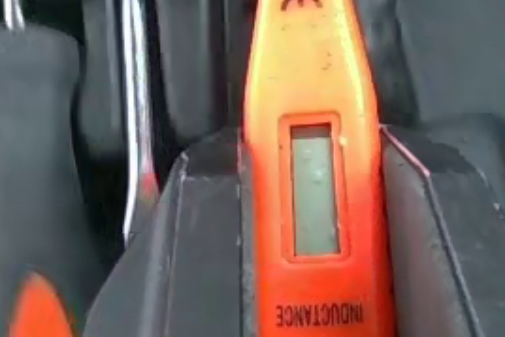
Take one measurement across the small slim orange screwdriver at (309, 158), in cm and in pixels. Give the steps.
Physical size ≈ 1.6 cm
Edge pixels: (249, 160), (381, 157)
Apparent size = √((381 − 249)² + (160 − 157)²) = 132 px
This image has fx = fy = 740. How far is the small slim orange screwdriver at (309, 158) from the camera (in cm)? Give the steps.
Depth = focal length × physical size / apparent size = 740 × 1.6 / 132 = 9.0 cm
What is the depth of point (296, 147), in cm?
8.8
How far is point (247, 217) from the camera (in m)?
0.075
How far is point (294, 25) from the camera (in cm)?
9.5
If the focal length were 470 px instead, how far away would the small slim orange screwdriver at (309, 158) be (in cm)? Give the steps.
Depth = focal length × physical size / apparent size = 470 × 1.6 / 132 = 5.7 cm
